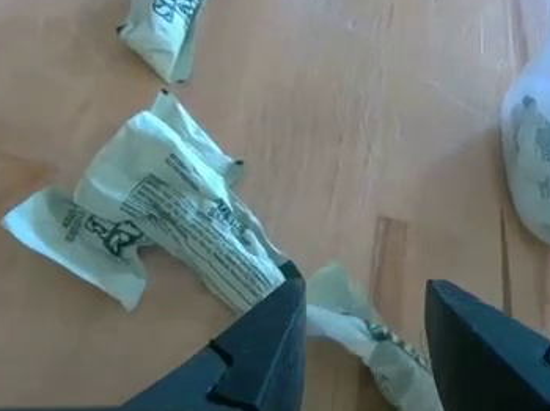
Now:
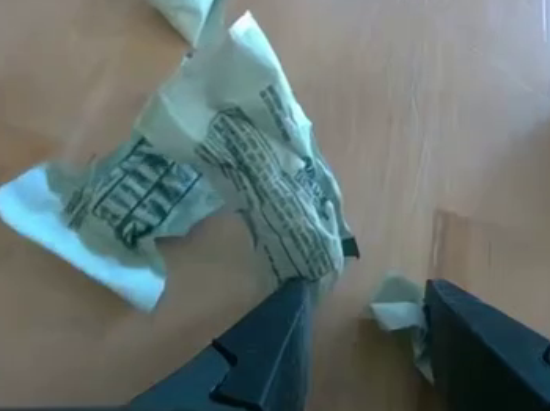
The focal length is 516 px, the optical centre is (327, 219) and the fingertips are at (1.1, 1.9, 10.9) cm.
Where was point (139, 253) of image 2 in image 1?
[123, 260]
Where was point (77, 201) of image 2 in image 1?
[72, 218]
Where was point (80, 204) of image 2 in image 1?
[75, 220]
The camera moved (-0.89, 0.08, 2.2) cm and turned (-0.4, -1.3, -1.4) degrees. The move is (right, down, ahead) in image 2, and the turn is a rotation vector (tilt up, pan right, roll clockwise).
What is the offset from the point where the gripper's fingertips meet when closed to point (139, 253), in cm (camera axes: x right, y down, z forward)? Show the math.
In image 1: (123, 260)
Lens distortion: small
Corrected for the turn = (123, 260) rotated by (0.4, 1.3, 1.4) degrees = (136, 251)
Shift in x = 136 - 139 = -3 px, too small to triangulate
Depth ≈ 9.8 cm
Right of the camera = (x - centre x) × depth / focal length = (139 - 327) × 9.8 / 516 = -3.6 cm
Down from the camera = (y - centre y) × depth / focal length = (253 - 219) × 9.8 / 516 = 0.6 cm
From the fingertips = (right, down, depth) - fingertips = (-3.6, 0.6, 9.8) - (1.1, 1.9, 10.9) = (-4.7, -1.3, -1.1) cm
Would the fingertips close on that exact spot? maybe
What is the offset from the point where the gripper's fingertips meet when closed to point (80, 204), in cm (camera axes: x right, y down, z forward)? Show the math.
In image 1: (75, 220)
Lens distortion: small
Corrected for the turn = (75, 220) rotated by (0.4, 1.3, 1.4) degrees = (89, 210)
Shift in x = 89 - 80 = 9 px, too small to triangulate
Depth ≈ 9.4 cm
Right of the camera = (x - centre x) × depth / focal length = (80 - 327) × 9.4 / 516 = -4.5 cm
Down from the camera = (y - centre y) × depth / focal length = (204 - 219) × 9.4 / 516 = -0.3 cm
From the fingertips = (right, down, depth) - fingertips = (-4.5, -0.3, 9.4) - (1.1, 1.9, 10.9) = (-5.6, -2.2, -1.5) cm
Would the fingertips close on that exact spot? no
